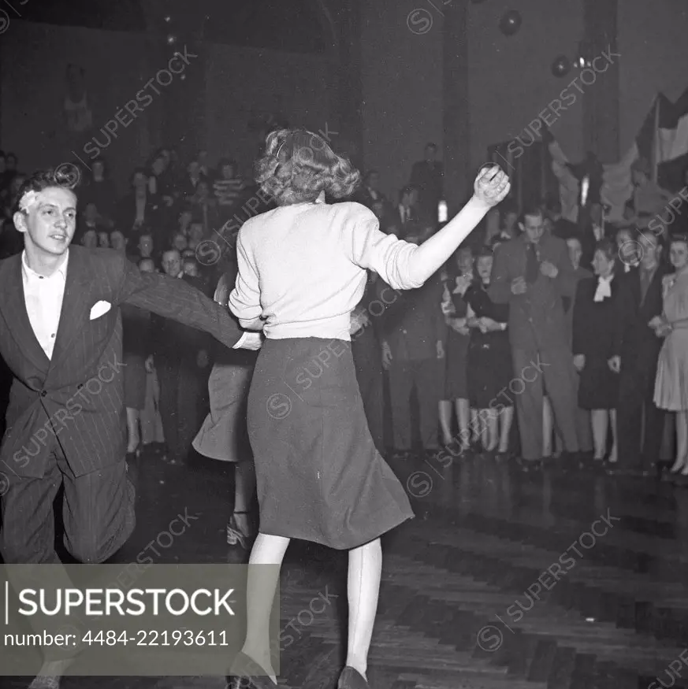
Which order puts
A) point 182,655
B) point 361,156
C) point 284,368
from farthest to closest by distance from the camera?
point 361,156, point 182,655, point 284,368

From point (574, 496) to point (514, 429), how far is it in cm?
168

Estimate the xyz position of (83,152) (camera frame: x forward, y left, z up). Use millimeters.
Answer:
(13139, 3433, 2538)

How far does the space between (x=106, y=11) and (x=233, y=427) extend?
10.5 metres

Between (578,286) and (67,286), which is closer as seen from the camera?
(67,286)

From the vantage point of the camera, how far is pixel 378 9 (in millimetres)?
12495

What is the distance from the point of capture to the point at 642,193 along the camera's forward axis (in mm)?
10092

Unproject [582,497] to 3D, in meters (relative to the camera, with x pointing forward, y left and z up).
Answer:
(6.12, -1.46, -0.94)

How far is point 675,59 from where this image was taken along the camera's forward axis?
35.0ft

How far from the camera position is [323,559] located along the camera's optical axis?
15.9ft

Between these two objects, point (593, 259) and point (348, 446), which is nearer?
point (348, 446)

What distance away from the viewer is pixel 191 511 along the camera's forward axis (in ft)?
19.5

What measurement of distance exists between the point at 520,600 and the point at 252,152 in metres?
9.72

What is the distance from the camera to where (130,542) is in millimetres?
5214

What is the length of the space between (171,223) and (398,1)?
14.8 ft

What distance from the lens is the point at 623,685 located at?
316 cm

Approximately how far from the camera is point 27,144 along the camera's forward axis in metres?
13.1

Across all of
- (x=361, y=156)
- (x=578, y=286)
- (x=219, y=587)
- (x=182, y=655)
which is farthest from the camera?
(x=361, y=156)

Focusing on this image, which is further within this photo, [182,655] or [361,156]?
[361,156]

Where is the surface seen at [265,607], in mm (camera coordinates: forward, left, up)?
(3032, 240, -802)

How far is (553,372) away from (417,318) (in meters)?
1.20

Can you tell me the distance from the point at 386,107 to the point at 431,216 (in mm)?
2427

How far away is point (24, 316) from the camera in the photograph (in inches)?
125
